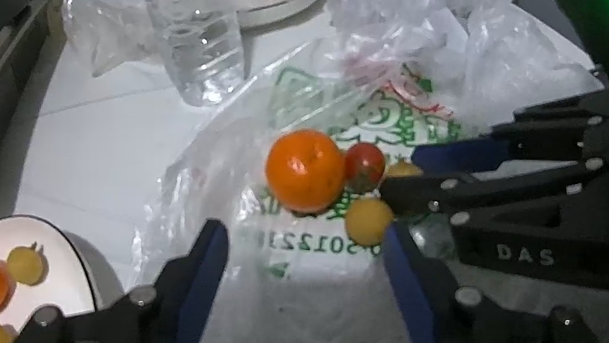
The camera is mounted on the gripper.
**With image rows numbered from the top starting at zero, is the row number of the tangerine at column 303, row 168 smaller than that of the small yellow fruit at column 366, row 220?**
yes

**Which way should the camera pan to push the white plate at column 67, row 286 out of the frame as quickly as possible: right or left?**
right

